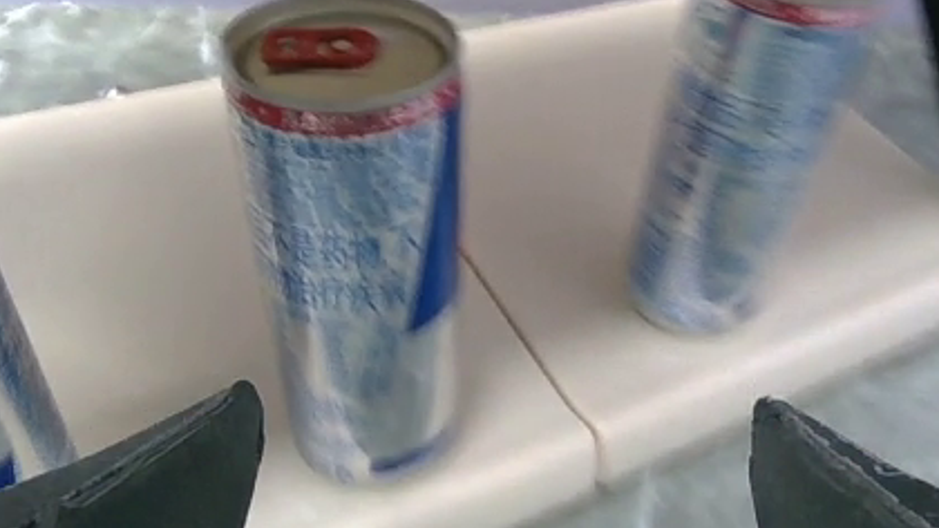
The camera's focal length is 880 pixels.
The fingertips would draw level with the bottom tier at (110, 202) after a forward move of 6.4 inches.
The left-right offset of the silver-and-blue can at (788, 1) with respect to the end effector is 2.8 inches to the right.
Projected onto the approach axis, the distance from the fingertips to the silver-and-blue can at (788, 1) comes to 5.2 inches.
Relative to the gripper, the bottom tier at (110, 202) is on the left.
